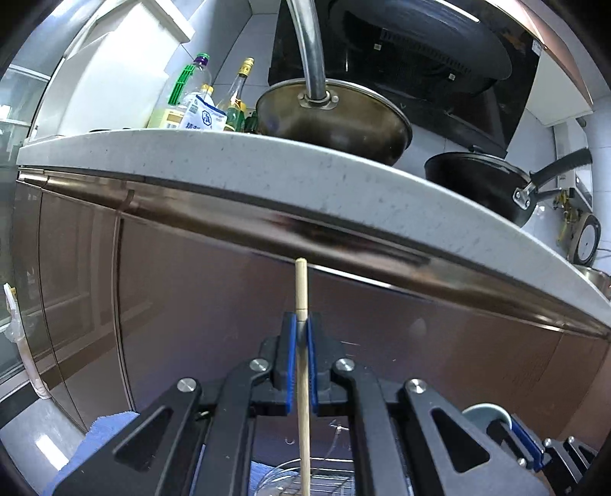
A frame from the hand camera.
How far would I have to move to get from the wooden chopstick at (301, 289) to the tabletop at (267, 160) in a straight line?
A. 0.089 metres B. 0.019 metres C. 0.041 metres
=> A.
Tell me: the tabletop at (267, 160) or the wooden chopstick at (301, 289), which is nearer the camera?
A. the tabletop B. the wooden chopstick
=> B.
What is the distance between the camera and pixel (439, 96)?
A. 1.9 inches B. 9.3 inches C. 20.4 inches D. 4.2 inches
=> C.
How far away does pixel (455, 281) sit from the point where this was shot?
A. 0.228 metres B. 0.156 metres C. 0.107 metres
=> B.
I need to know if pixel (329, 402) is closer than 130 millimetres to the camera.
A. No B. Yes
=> B.
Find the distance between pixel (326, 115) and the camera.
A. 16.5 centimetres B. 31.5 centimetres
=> B.
